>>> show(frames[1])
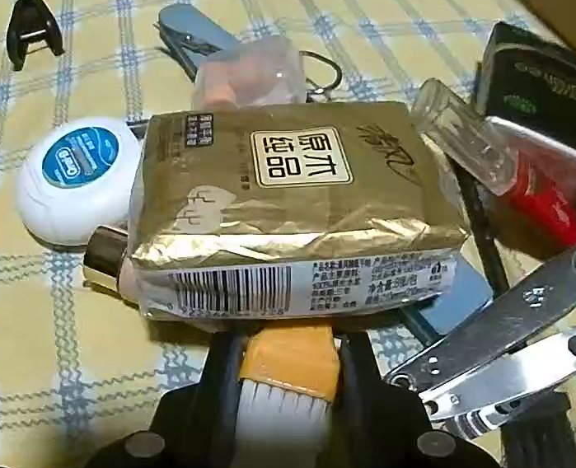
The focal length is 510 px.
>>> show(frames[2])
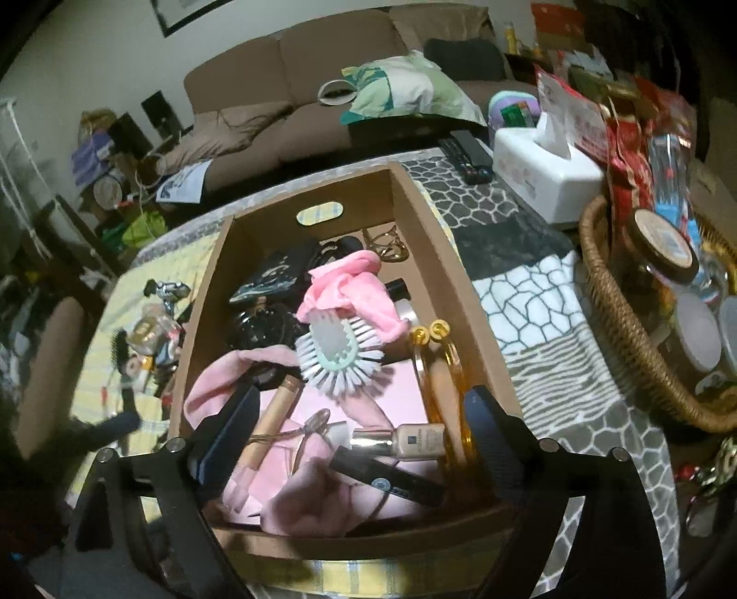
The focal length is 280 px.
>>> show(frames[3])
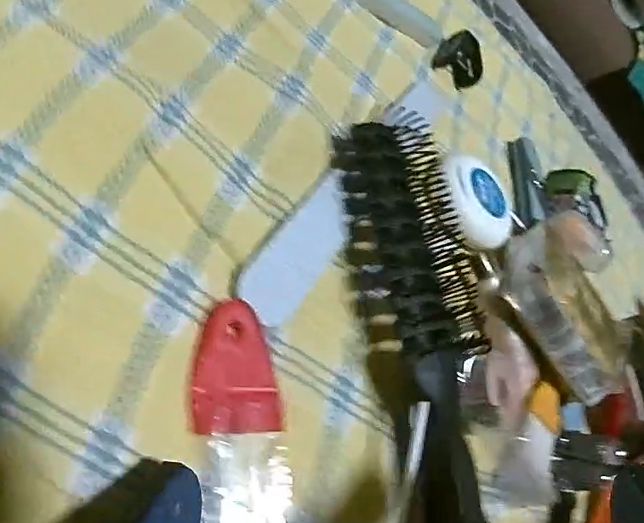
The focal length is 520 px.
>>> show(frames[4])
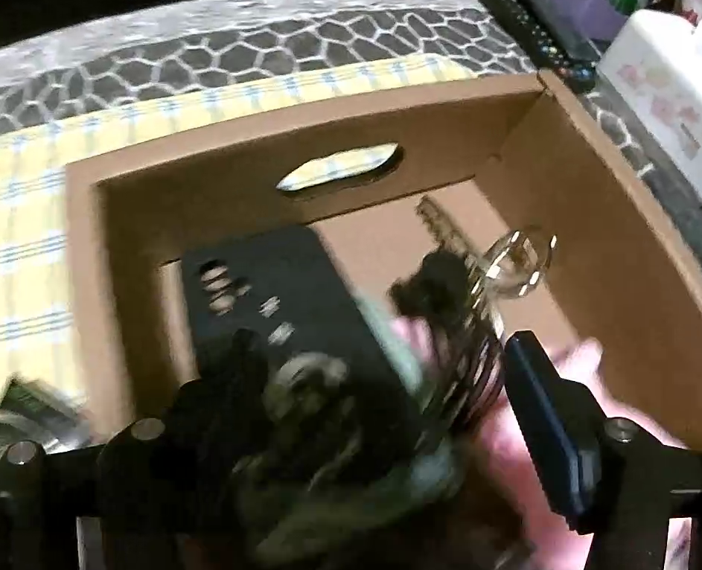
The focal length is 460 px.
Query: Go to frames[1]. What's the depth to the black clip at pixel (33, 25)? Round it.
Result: It's about 19 cm away.
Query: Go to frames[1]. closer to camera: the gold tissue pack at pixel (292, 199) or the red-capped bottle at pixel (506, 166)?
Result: The gold tissue pack is the nearer one.
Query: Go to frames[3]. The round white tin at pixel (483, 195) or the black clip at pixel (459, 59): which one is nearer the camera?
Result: The round white tin, by the look of it.
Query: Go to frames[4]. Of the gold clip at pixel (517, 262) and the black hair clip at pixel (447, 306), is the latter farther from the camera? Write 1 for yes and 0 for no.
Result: 0
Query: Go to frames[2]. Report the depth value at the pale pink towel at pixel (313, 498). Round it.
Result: I'd say 14 cm.
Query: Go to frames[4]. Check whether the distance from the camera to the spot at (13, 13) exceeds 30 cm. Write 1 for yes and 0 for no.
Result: 1
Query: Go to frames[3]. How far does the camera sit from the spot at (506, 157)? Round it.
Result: Close to 29 cm.
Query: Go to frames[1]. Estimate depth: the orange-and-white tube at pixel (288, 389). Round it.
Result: The depth is 11 cm.
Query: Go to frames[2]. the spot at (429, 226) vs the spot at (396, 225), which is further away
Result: The spot at (396, 225) is farther.
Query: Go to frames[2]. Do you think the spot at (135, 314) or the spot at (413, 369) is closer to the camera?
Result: Looks like the spot at (413, 369).
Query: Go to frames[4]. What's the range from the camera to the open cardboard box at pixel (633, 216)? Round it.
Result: I'd estimate 18 cm.
